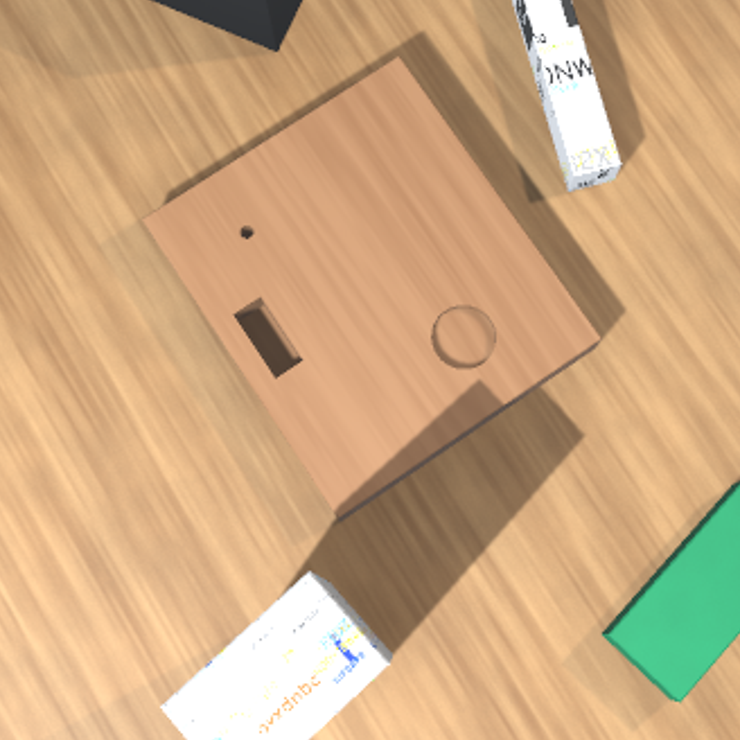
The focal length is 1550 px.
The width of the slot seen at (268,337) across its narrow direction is 1.4 centimeters.
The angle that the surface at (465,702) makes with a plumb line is 90°.
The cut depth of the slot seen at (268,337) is 1.8 centimeters.
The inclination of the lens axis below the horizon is 81°.
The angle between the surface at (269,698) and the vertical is 90°.
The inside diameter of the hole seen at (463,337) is 2.8 centimeters.
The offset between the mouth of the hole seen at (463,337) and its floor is 0.5 centimeters.
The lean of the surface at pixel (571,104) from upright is 90°.
